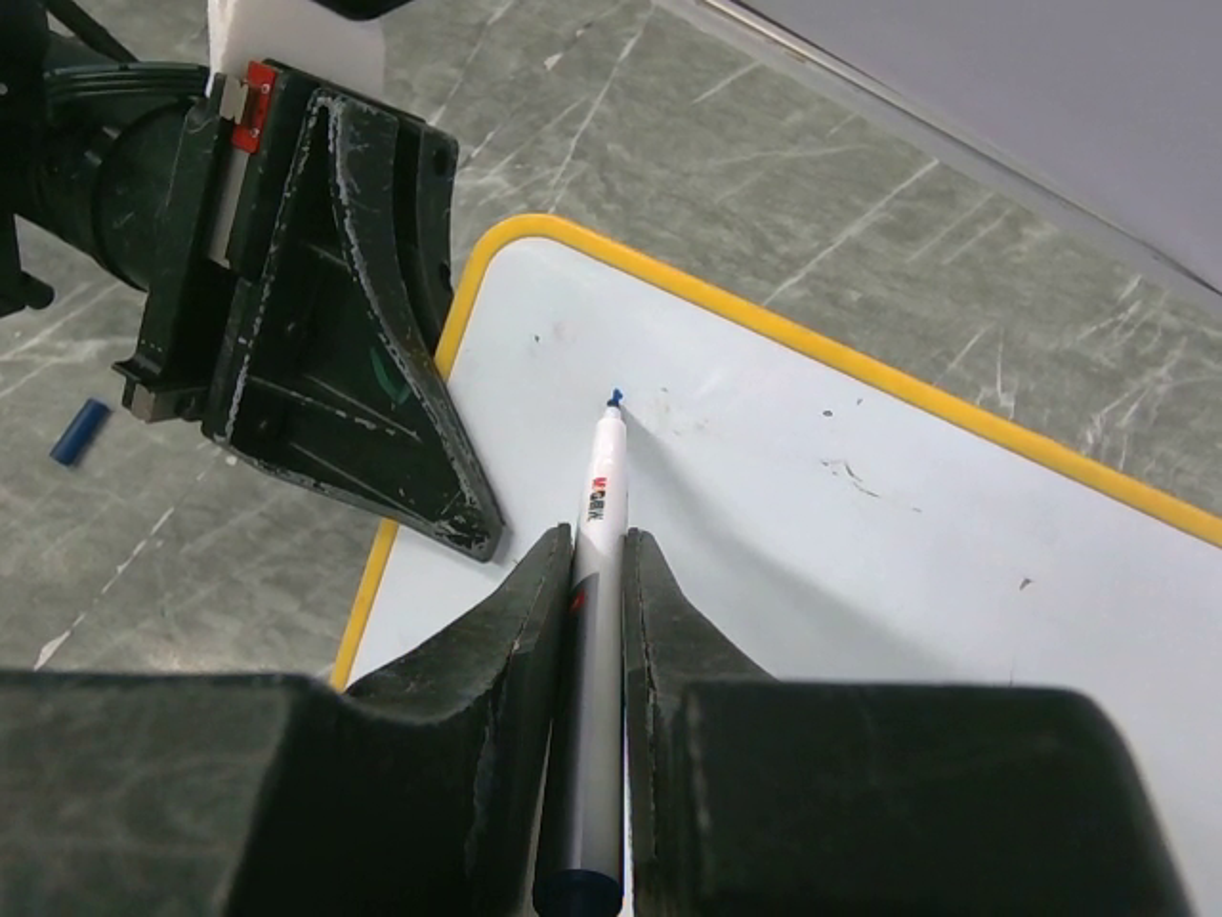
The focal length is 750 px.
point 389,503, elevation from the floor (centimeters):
24.0
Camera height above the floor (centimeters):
44.7
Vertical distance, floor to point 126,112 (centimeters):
27.7
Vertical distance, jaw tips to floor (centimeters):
29.9
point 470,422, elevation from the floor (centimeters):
24.8
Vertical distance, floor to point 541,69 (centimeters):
0.0
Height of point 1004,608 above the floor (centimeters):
26.5
